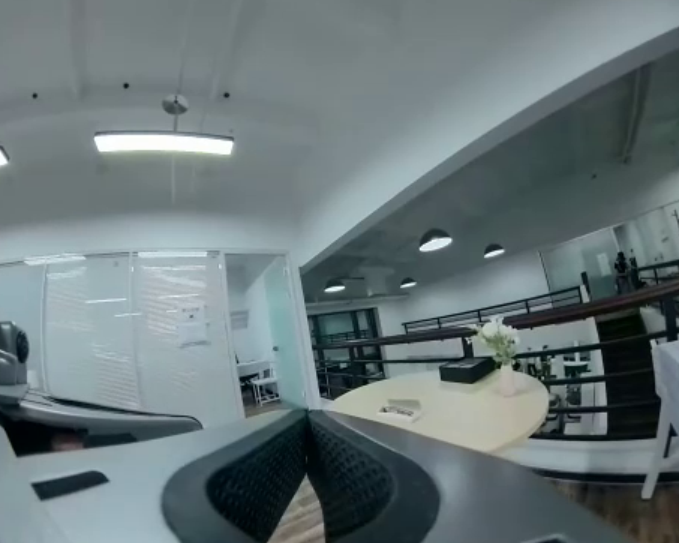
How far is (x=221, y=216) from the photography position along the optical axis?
2.603 meters

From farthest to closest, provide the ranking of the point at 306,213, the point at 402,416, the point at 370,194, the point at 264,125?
the point at 306,213 > the point at 264,125 > the point at 370,194 > the point at 402,416

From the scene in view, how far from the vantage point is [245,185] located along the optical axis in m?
2.908

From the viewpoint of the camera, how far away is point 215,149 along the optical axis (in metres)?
1.649

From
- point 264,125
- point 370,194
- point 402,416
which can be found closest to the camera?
point 402,416

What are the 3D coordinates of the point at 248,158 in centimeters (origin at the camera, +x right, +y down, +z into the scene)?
(-113.2, -148.5, 265.9)

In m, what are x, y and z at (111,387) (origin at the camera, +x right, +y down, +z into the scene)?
(-2.237, 1.081, 1.383)

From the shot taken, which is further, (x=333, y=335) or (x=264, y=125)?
(x=333, y=335)

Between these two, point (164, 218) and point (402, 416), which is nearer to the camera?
point (402, 416)

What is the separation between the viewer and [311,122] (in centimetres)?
243.5

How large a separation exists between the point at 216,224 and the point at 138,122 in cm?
144.6

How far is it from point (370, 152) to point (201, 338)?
8.151 feet

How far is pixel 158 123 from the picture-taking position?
1710 mm

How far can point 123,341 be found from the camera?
1.592 meters

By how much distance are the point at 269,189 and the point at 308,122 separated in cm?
109.4

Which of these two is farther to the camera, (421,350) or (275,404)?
(421,350)

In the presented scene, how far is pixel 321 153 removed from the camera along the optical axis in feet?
8.615

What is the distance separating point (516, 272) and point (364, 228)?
4949 mm

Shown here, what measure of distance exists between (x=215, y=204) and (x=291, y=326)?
1857 millimetres

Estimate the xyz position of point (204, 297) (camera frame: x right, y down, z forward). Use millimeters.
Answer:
(-1471, 259, 2197)

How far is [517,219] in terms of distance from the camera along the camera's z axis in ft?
15.679

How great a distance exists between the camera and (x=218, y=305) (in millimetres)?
2258

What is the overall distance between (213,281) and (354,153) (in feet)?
6.588
